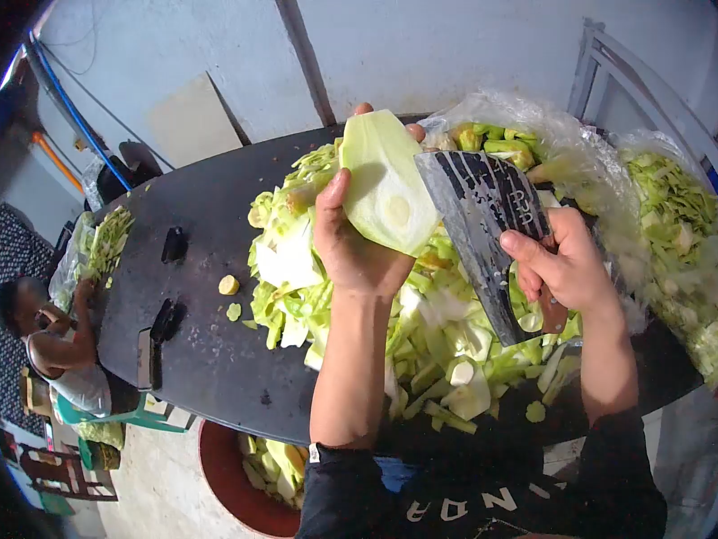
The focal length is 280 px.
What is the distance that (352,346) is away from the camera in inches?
10.10

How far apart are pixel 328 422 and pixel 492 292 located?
0.737 feet

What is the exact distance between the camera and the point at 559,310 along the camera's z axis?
0.22 metres

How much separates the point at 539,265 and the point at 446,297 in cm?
18.9

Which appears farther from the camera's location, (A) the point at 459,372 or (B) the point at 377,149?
(A) the point at 459,372

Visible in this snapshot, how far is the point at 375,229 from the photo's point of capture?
8.31 inches

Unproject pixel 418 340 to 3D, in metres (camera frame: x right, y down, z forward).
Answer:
(0.083, 0.101, 0.373)

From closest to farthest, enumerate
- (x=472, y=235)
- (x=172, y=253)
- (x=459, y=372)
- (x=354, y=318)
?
(x=472, y=235) → (x=354, y=318) → (x=459, y=372) → (x=172, y=253)

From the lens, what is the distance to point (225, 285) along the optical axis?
51.5cm

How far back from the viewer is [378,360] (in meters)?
0.28

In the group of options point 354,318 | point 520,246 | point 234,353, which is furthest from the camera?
point 234,353

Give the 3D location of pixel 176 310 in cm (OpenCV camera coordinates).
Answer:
(-43.3, 9.7, 54.2)

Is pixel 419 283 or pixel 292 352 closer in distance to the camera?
pixel 419 283

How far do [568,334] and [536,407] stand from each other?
121mm

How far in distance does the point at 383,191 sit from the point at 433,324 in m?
0.23

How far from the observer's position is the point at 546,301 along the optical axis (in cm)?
21.5

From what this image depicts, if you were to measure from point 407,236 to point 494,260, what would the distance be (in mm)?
81

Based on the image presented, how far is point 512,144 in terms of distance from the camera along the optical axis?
0.46m

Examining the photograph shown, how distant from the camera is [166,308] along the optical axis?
54.9 cm

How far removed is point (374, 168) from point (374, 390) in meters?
0.23

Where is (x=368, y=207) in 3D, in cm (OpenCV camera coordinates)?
(0.7, -4.7, 20.6)

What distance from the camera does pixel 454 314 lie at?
36.3cm

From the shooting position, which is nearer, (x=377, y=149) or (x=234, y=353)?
(x=377, y=149)
